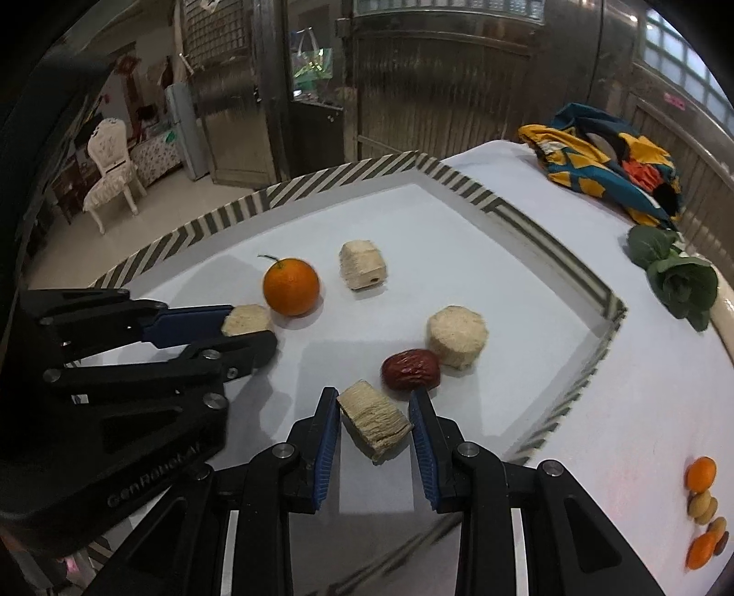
If the robot kept only the right half of the image, would the part of the colourful cloth near (572, 147) still be visible?
yes
To move the colourful cloth near (572, 147) toward the middle of the image, do I slide it left or right?
left
